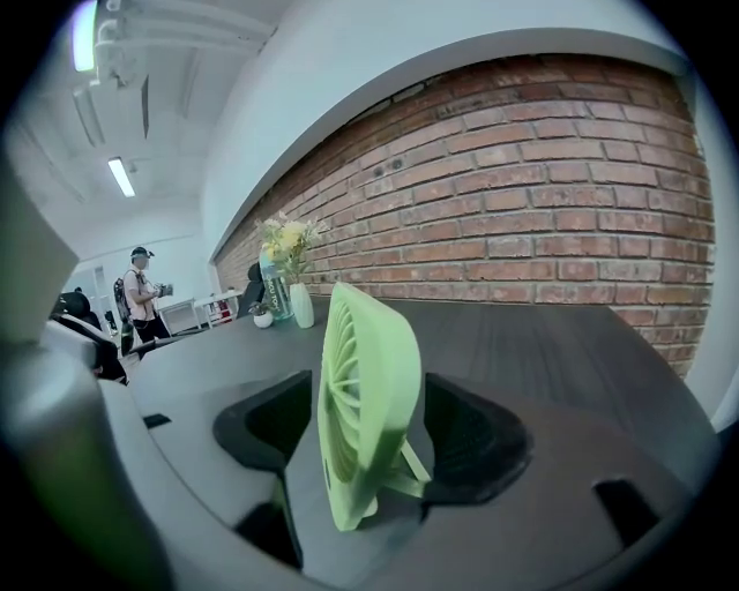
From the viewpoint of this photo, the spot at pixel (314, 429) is 7 inches away.
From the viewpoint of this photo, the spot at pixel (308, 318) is 19 inches away.
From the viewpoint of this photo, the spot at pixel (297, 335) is 17 inches away.
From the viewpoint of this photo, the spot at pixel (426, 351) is 11 inches away.
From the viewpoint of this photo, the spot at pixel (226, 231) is 59 inches away.
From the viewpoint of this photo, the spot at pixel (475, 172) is 14 inches away.
